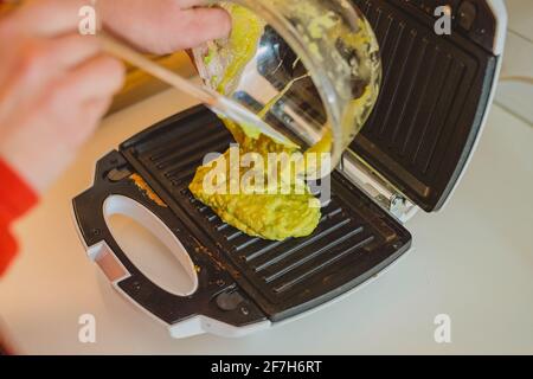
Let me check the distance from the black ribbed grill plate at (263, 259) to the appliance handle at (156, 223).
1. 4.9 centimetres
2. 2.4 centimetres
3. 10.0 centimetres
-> 3
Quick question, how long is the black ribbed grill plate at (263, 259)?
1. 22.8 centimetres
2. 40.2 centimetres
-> 1
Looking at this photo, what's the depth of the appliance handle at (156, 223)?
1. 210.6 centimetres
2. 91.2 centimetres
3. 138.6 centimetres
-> 2
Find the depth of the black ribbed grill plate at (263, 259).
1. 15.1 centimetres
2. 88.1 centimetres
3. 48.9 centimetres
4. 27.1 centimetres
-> 2
